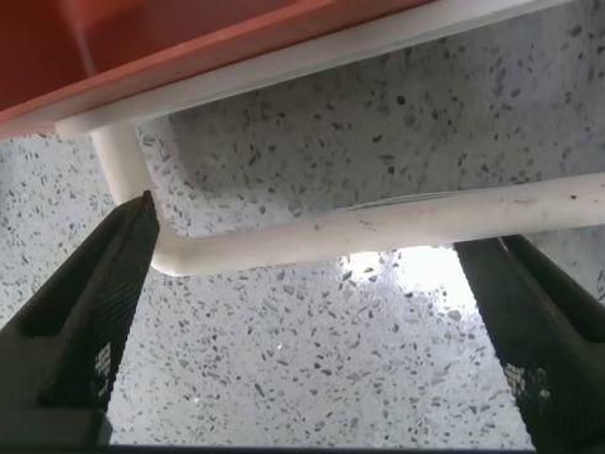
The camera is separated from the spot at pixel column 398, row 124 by 5 inches.
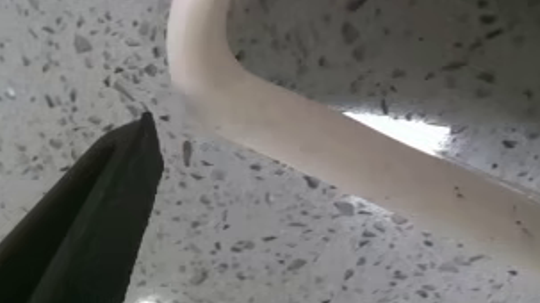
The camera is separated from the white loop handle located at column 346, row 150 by 6 inches.
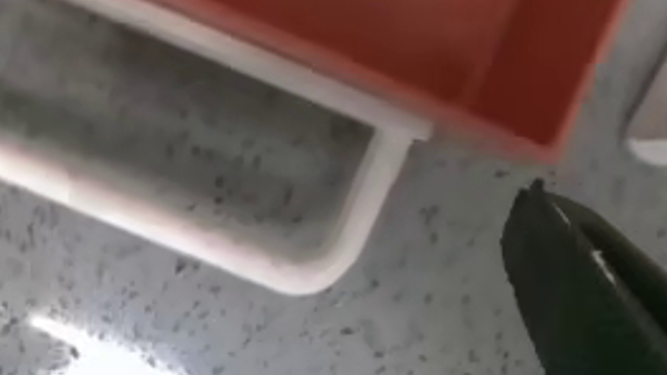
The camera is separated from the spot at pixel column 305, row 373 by 10 inches.
